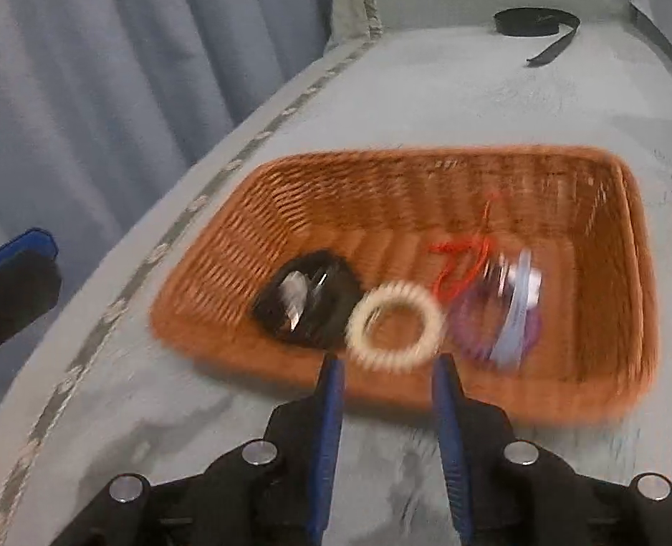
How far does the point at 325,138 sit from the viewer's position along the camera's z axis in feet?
1.745

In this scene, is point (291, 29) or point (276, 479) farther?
point (291, 29)

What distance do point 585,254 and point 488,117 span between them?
0.870 ft

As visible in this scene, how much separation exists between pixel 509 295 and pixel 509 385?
0.274ft

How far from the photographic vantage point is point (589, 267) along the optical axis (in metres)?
0.241

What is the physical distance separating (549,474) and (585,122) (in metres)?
0.456

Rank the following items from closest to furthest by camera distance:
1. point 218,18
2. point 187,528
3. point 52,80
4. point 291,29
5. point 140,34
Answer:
point 187,528 < point 52,80 < point 140,34 < point 218,18 < point 291,29

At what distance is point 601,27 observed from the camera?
2.229ft

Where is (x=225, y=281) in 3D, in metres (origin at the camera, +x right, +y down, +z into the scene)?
(-0.081, 0.006, 0.317)

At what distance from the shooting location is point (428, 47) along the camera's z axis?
2.503 ft

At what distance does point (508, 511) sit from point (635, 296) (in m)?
0.149

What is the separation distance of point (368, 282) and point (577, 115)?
333 millimetres

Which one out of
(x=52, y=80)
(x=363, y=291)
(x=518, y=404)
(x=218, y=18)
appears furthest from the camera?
(x=218, y=18)

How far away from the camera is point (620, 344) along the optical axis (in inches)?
6.51

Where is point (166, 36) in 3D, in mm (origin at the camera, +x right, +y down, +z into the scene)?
(-307, -403, 651)

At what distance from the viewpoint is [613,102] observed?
1.413 ft

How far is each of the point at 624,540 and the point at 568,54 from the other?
28.67 inches

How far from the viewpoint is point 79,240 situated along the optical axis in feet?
1.852

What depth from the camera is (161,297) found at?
28.0 centimetres

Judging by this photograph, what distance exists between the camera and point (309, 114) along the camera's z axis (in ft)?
2.052

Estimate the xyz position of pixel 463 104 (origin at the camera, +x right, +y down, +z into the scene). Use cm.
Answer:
(15.5, -21.0, 50.3)

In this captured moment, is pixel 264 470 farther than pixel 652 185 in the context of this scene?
No
